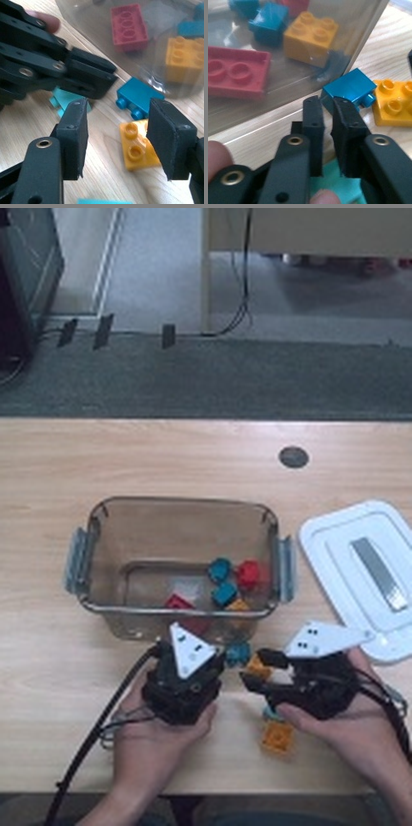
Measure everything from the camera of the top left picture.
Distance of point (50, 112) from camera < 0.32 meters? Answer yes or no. Yes
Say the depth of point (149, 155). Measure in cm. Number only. 11.8
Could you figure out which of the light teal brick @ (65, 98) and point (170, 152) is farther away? light teal brick @ (65, 98)
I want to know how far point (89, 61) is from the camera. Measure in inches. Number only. 5.4
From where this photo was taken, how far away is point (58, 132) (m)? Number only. 0.070
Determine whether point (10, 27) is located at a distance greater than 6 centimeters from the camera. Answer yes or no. Yes
